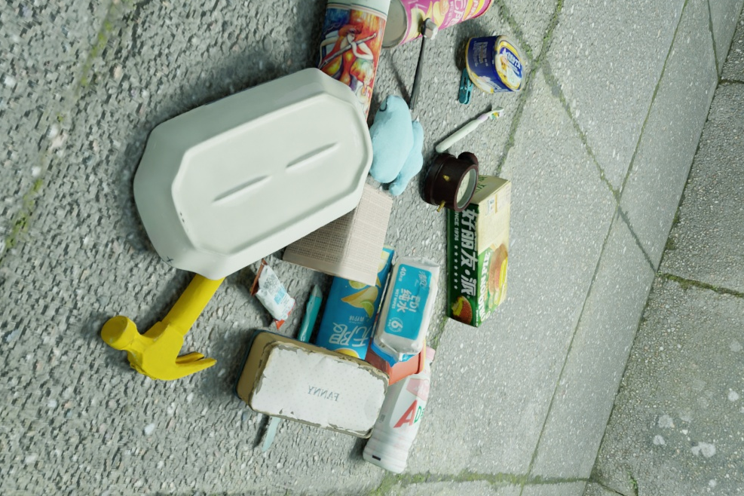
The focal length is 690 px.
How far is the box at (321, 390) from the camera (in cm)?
80.4
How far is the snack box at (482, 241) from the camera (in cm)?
117.6
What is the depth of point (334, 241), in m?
0.772
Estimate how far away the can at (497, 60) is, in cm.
106.0
